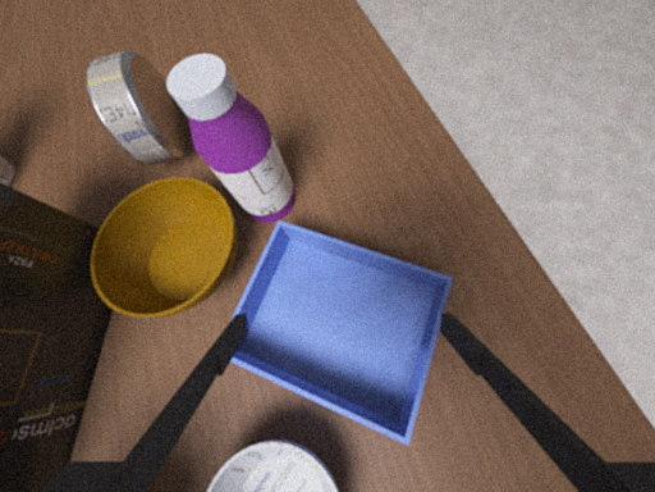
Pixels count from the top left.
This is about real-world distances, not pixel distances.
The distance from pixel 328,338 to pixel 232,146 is 0.14 m.
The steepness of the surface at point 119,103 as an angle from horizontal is 40 deg.
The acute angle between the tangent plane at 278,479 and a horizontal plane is 0 deg.
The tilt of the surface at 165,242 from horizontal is 1 deg.
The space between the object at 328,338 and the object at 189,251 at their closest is 0.02 m.
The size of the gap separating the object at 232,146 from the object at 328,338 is 0.02 m.
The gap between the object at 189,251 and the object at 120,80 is 0.03 m.
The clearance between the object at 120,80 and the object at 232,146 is 0.06 m.
